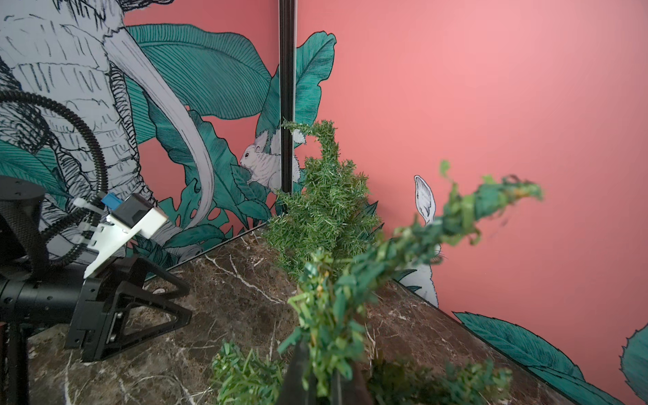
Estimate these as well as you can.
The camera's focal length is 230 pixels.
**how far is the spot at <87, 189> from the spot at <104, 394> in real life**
Roughly 36.9 cm in a straight line.

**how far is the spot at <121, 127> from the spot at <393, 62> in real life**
Roughly 60.6 cm in a straight line.

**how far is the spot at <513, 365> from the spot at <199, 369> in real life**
Roughly 65.7 cm in a straight line.

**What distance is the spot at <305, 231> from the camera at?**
It's 43.1 cm away.

